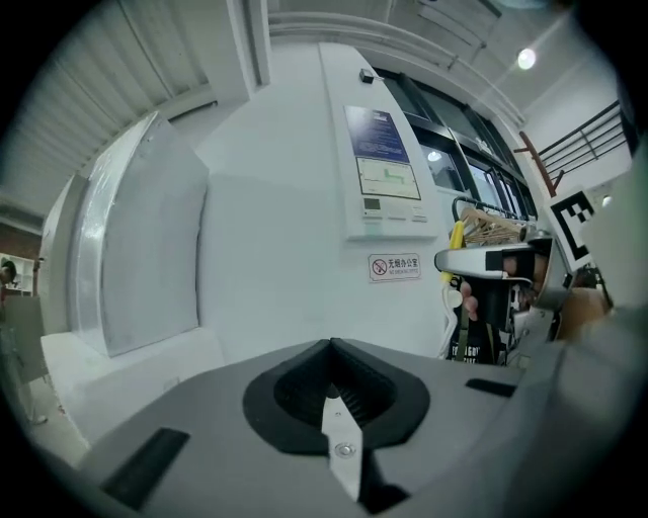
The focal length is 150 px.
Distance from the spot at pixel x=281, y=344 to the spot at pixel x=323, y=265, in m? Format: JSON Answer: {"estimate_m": 0.331}
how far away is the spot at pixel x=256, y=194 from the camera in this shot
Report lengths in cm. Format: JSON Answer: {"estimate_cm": 58.3}
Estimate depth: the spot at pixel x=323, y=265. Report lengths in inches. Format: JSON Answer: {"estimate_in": 22.5}
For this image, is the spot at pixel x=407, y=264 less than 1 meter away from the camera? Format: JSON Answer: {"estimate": true}
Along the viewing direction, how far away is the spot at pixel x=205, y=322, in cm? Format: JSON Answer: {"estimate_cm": 47.3}
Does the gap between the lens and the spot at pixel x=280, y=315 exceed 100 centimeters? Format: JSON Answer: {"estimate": false}
